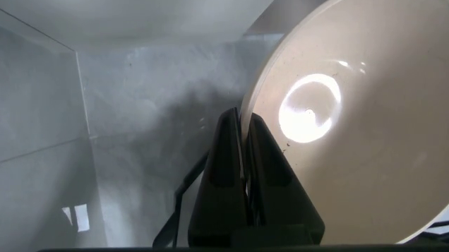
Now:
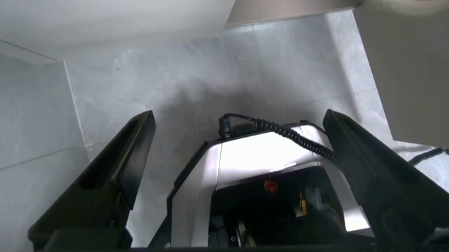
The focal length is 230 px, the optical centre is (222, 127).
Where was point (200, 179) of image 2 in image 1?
hidden
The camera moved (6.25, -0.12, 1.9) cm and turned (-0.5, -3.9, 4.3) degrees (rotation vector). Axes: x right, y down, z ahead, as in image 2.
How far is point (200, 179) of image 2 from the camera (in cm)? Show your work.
In image 1: hidden, so can't triangulate
Depth ≈ 46.2 cm
